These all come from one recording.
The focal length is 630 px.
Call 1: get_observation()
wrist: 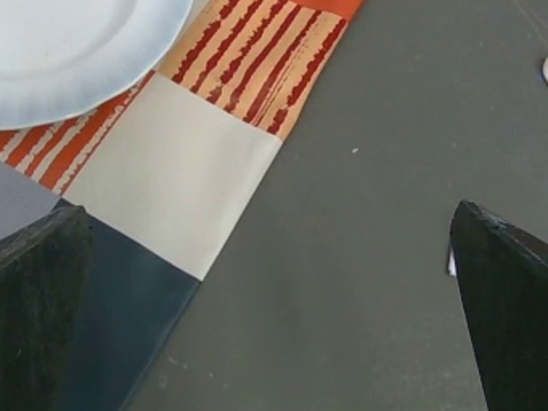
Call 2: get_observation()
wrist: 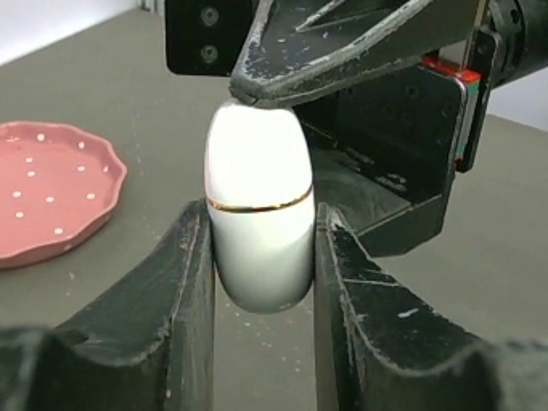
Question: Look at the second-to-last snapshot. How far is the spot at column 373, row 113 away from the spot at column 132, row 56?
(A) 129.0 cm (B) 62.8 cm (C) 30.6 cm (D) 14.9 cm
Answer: D

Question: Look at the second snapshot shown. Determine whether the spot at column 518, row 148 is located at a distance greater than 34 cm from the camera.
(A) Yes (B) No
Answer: A

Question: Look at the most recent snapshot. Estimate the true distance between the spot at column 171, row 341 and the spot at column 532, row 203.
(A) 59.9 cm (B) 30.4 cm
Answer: A

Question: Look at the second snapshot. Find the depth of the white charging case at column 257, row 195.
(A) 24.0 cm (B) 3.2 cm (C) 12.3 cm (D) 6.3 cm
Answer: C

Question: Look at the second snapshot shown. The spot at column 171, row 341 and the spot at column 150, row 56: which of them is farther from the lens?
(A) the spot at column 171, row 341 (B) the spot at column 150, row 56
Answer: B

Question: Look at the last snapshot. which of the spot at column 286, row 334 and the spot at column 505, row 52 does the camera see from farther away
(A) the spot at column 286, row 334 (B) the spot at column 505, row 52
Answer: A

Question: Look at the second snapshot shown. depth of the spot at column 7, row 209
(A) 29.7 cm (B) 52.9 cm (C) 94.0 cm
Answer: B

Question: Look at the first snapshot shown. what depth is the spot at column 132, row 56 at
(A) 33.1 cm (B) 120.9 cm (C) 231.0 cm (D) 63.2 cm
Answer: A

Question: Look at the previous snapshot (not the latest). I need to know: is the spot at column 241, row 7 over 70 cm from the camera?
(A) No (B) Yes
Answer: A

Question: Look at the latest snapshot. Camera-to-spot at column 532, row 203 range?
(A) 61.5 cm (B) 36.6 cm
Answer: A

